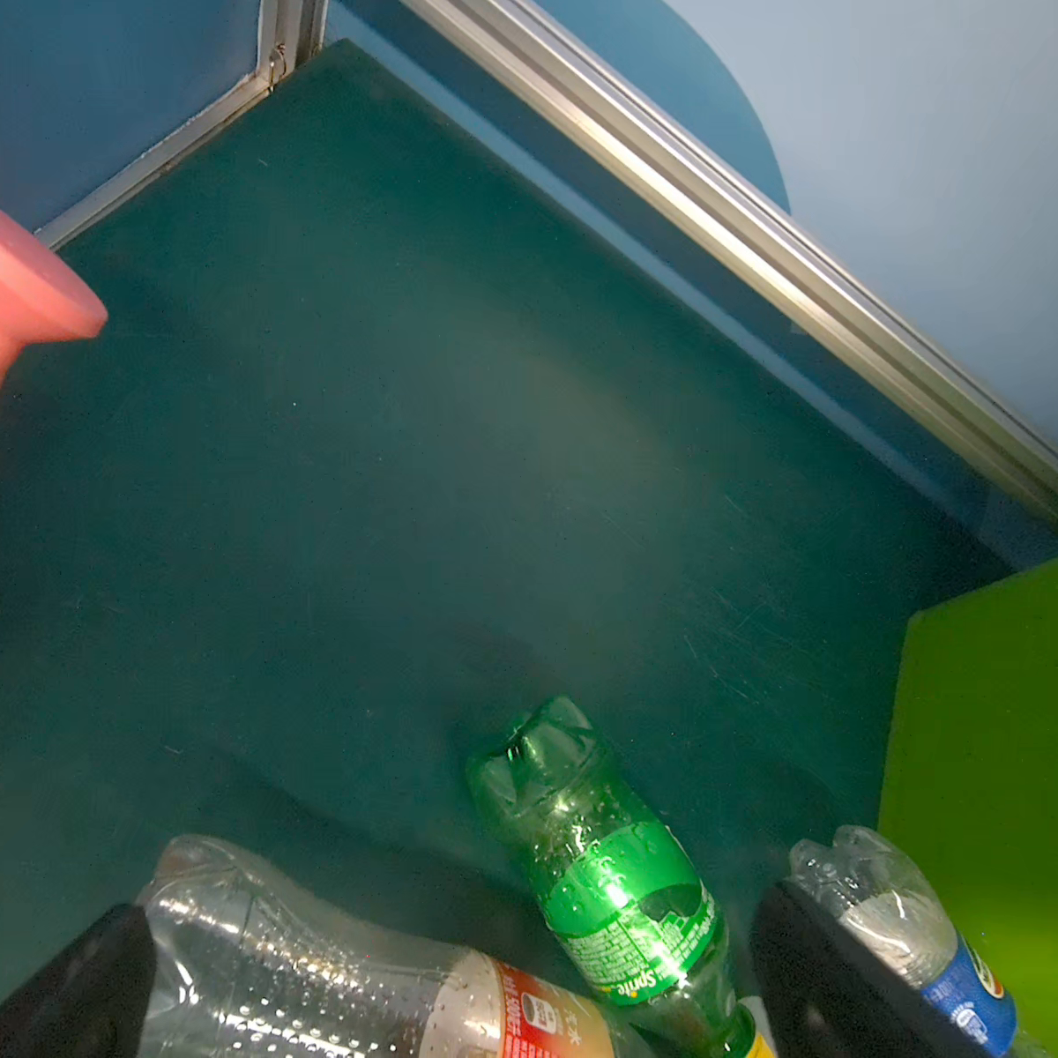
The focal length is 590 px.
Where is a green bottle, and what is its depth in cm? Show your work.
Location: (607, 880)
Edge pixels: (563, 943), (686, 858)
Span in pixels = √((686 - 563)² + (943 - 858)²) = 150 px
Real span ≈ 5.7 cm
Depth = focal length × real span / span in pixels = 590 × 5.7 / 150 = 22.4 cm
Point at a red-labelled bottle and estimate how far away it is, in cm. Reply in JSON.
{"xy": [341, 971], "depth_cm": 19.8}
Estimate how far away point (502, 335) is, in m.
0.37
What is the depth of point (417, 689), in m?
0.28
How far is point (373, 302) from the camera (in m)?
0.34
